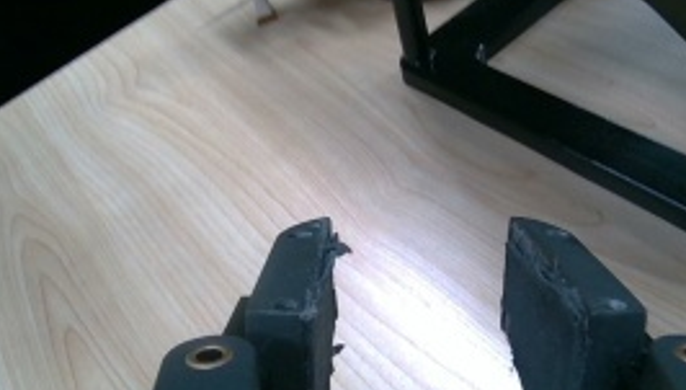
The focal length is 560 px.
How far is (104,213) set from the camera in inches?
13.84

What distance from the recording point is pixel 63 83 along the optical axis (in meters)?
0.473

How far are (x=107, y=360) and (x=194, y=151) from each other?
14.2 centimetres

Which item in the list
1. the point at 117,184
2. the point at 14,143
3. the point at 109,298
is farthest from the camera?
the point at 14,143

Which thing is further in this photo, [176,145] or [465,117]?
[176,145]

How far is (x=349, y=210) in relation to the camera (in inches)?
11.63

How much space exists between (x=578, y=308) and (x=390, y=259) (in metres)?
0.197

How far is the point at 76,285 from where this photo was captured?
1.043ft

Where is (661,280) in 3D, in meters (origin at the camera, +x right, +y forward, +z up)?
(0.131, 0.220, -0.035)

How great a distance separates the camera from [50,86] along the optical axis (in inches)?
18.72

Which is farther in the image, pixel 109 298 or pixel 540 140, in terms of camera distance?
pixel 109 298

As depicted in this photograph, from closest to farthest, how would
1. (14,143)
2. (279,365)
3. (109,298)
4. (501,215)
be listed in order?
1. (279,365)
2. (501,215)
3. (109,298)
4. (14,143)

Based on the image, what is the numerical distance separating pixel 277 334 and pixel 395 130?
0.853ft

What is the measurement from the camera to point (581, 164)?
0.261 metres

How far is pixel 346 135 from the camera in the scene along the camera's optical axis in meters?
0.334

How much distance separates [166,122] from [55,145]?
89 millimetres

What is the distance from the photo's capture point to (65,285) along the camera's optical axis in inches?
12.61

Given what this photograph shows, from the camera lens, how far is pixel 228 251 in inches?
11.86

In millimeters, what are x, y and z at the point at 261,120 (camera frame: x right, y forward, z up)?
(-51, 367, 47)

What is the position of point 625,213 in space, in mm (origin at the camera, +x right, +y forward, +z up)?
(128, 246, -8)

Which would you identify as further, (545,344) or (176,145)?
(176,145)

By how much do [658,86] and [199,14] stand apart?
1.170 ft

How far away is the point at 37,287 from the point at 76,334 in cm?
5.1
